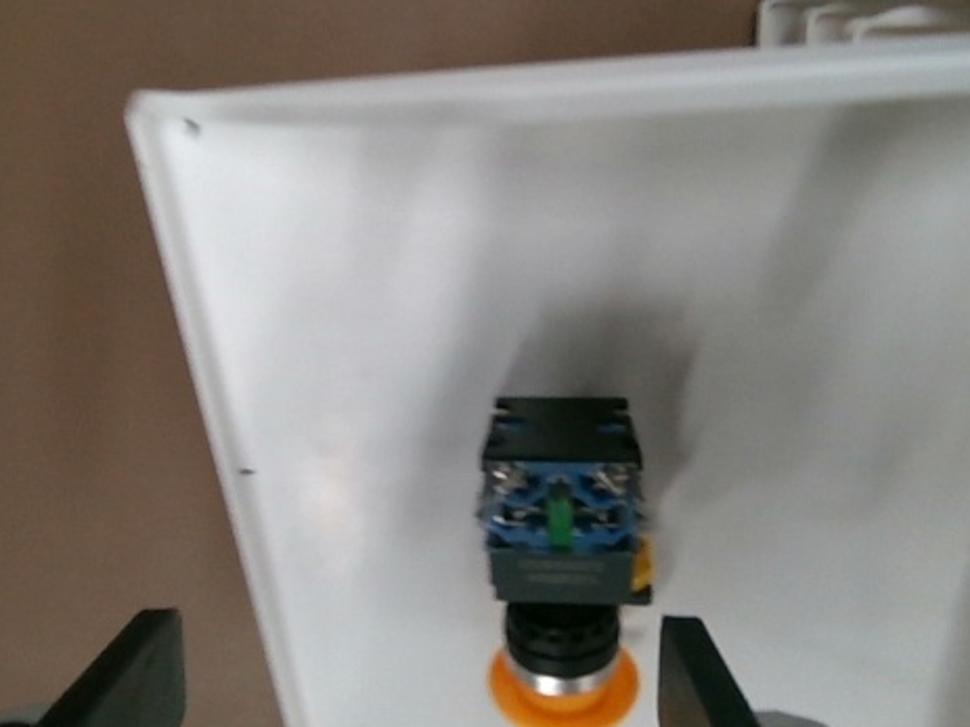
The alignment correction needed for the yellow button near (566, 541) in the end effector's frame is 3.1 cm right and 0.9 cm up.
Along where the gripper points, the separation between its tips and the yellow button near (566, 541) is 2.5 cm.
